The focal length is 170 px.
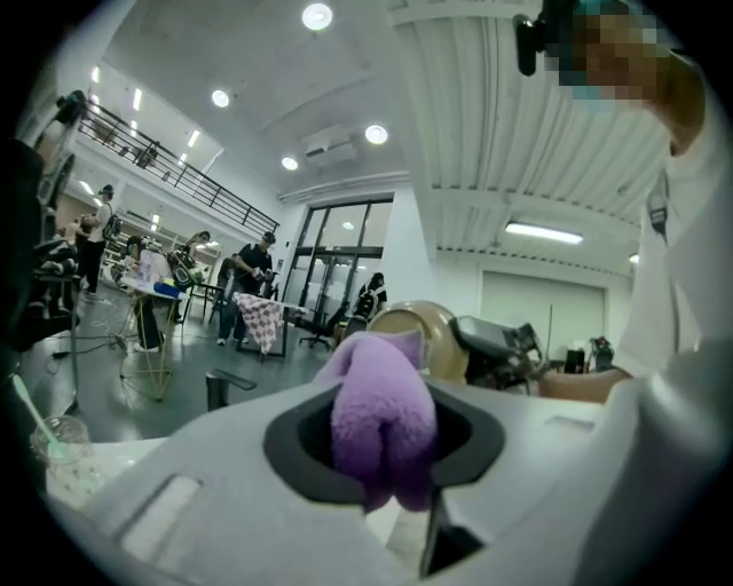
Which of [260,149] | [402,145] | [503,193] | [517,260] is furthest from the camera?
[260,149]

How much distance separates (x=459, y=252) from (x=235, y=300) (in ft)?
14.43

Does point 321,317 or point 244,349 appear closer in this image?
point 244,349

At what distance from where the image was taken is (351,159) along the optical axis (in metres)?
4.70

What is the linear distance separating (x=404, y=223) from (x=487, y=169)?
299.5cm

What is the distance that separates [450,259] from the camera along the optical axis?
3.93 meters

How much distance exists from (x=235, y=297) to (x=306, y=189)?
5.37m

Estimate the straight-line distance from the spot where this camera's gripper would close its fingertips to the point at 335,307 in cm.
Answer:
499.7

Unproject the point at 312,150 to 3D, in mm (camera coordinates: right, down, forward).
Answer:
(-1738, -3829, 3788)

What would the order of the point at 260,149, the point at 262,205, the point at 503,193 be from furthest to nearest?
the point at 262,205, the point at 260,149, the point at 503,193

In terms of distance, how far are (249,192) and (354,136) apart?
4.13 meters

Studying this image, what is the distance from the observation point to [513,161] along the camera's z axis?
1.33 m

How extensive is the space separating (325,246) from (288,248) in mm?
1537

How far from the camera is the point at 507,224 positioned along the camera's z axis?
76.99 inches

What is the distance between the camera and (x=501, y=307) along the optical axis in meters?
3.42

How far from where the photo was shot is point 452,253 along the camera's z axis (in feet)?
12.91

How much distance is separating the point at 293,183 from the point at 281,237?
7.518 feet

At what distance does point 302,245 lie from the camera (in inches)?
234.99

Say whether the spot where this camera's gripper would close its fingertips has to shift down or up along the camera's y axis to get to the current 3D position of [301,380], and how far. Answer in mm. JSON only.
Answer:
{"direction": "down", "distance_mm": 929}

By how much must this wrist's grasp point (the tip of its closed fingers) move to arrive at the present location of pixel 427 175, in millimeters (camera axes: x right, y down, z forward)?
(579, -1367, 1603)

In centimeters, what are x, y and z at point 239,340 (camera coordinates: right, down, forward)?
(-177.4, 64.9, 187.4)

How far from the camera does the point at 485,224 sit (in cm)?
260.8

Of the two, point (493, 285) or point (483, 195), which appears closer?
point (483, 195)

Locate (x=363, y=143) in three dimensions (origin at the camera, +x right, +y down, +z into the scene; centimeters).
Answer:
(-35.5, -421.4, 405.5)

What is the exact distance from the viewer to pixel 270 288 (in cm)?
521.9

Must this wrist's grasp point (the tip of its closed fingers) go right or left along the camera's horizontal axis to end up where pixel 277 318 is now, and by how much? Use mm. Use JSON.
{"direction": "left", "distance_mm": 1140}

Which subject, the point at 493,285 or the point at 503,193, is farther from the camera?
the point at 493,285
